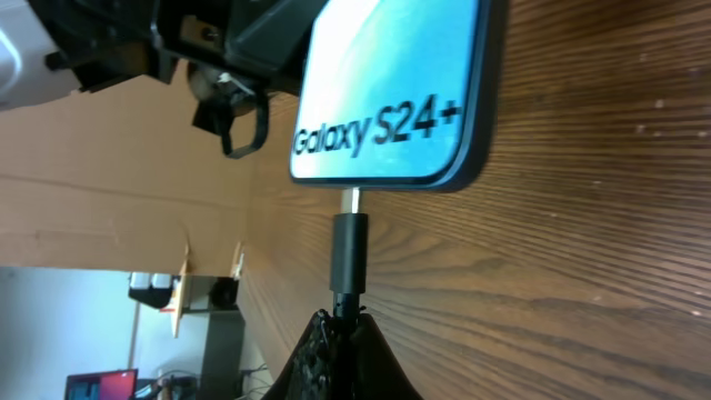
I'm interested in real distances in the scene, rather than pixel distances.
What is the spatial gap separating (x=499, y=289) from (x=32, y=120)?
2.341ft

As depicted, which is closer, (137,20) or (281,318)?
(137,20)

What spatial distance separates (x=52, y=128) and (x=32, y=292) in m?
2.997

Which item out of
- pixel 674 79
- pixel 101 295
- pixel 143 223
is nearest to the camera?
pixel 674 79

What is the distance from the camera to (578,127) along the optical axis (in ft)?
0.570

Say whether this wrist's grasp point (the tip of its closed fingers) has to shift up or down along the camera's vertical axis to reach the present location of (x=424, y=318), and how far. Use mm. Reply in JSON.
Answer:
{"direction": "down", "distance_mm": 49}

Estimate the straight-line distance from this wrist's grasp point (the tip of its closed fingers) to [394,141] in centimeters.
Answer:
5.1

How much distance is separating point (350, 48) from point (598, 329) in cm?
15.6

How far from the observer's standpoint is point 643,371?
0.139m

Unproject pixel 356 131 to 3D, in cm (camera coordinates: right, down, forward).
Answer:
(0.1, -1.7, 9.2)

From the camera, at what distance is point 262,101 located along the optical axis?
20.9cm

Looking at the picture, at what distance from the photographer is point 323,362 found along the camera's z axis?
2.55 inches

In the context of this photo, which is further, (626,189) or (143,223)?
(143,223)

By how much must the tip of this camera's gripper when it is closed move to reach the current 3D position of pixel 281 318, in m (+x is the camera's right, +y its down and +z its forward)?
(-0.100, 0.135, 0.415)

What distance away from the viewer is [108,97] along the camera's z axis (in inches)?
23.88

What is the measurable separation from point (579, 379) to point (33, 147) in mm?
751

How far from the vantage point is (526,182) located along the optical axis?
19.5 centimetres

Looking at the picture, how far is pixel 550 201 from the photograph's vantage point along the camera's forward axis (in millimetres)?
182

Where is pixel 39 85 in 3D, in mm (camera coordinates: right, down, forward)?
(-162, -59, 185)

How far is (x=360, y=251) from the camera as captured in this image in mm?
90

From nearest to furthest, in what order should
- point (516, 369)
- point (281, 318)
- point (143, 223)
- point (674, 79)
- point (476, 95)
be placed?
point (476, 95), point (674, 79), point (516, 369), point (281, 318), point (143, 223)

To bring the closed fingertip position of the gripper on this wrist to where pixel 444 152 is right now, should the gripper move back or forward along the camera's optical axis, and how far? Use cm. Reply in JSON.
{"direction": "back", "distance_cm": 2.8}

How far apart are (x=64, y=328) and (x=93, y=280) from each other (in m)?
0.412

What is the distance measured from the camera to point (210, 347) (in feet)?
10.094

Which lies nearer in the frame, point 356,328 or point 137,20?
point 356,328

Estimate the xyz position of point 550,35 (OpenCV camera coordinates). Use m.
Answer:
(0.107, -0.088, 0.193)

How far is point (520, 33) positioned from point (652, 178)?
113 mm
